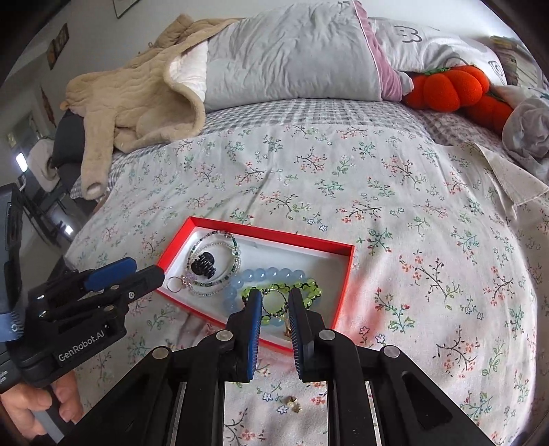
Q: I'd like the distance from the camera to point (x=283, y=334). In cm, please.
A: Roughly 13.5 cm
Q: How much distance separates the camera from point (x=421, y=155) in cm?
A: Roughly 28.5 cm
Q: What's the distance to point (x=455, y=195) from the camera position in cm?
A: Roughly 24.6 cm
Q: Camera-to-point (x=121, y=365) range in cm?
A: Roughly 17.8 cm
Q: How far back from the lens is point (x=427, y=172) in cm?
A: Roughly 27.3 cm
Q: Please report the distance between the lens and point (x=189, y=404). In cm, please.
A: Roughly 4.3 cm
Q: Distance from camera to point (x=375, y=121): does it exceed 15 cm? True or false?
A: True
Q: Give the 3D distance separating point (x=375, y=121) and point (x=421, y=155). In cm, please.
A: Roughly 13.2 cm
